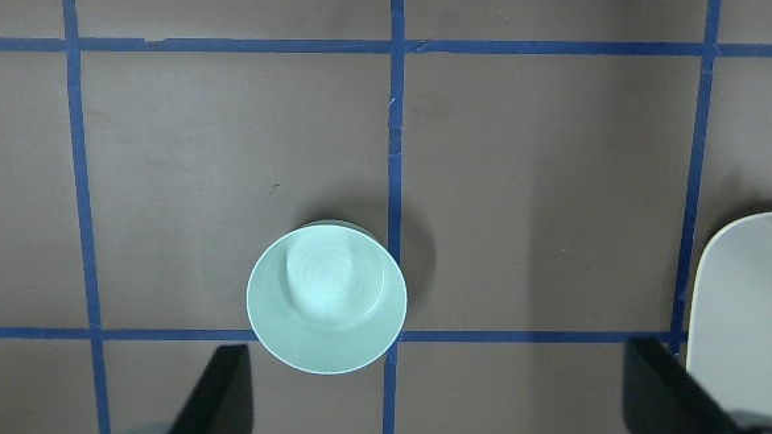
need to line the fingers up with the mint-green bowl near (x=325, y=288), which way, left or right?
left
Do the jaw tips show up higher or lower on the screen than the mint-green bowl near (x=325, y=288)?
lower
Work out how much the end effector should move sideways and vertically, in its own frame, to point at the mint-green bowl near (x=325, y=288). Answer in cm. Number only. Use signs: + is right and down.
-6.4, 10.5
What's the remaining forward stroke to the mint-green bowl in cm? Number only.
32.8
